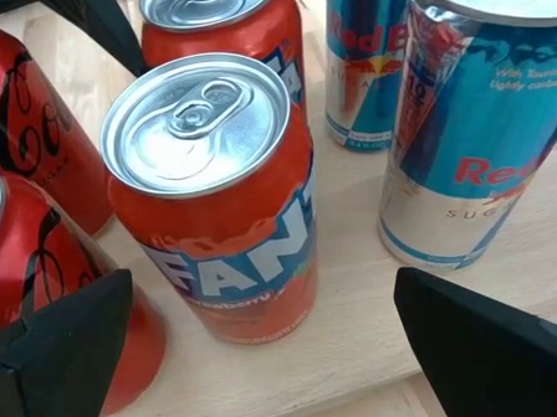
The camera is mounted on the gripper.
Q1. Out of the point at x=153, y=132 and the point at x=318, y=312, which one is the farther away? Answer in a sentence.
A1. That would be the point at x=318, y=312.

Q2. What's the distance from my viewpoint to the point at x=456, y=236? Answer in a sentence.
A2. It's roughly 17.8 centimetres from the lens.

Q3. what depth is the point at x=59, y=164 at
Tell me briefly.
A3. About 20.2 centimetres from the camera.

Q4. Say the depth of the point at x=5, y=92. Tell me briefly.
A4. 16.2 centimetres.

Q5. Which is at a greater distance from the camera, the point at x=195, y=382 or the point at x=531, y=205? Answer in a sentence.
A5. The more distant is the point at x=531, y=205.

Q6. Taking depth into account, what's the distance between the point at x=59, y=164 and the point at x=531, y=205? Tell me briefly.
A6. Best guess: 25.0 centimetres.

